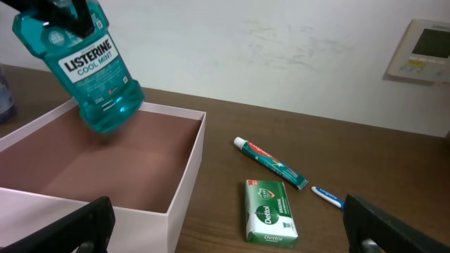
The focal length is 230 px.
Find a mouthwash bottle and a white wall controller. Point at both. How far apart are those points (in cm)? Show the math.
Mouthwash bottle: pixel (83, 60), depth ~ 21.9 cm
White wall controller: pixel (420, 60), depth ~ 51.2 cm
Difference across the image ~ 59.0 cm
Depth difference = 51.2 - 21.9 = 29.3 cm
Distance = sqrt(difference across the image**2 + depth difference**2) = sqrt(59.0**2 + 29.3**2) = 65.9 cm
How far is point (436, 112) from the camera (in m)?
0.58
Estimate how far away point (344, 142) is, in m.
0.52
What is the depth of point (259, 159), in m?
0.40
